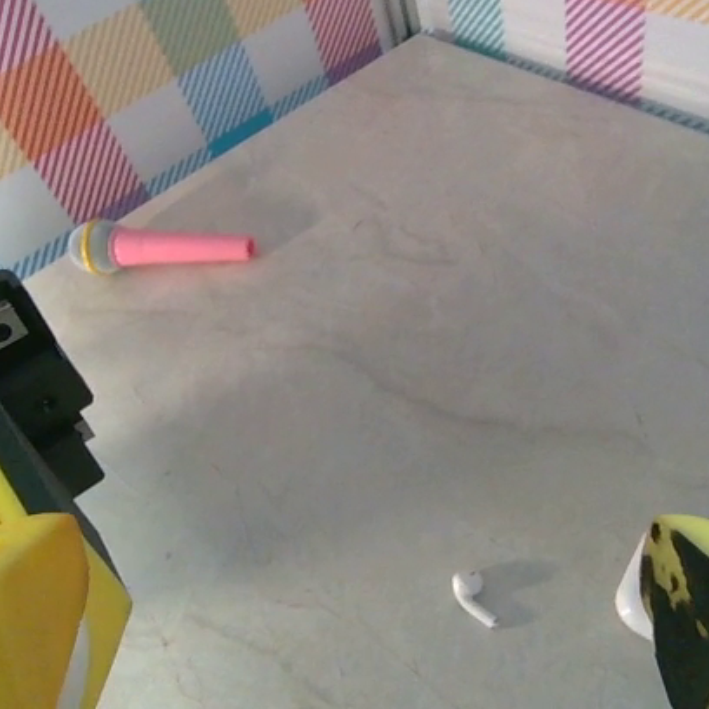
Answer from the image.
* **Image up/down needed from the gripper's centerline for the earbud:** down
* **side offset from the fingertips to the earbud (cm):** right: 6.1
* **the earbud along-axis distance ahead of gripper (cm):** 18.6
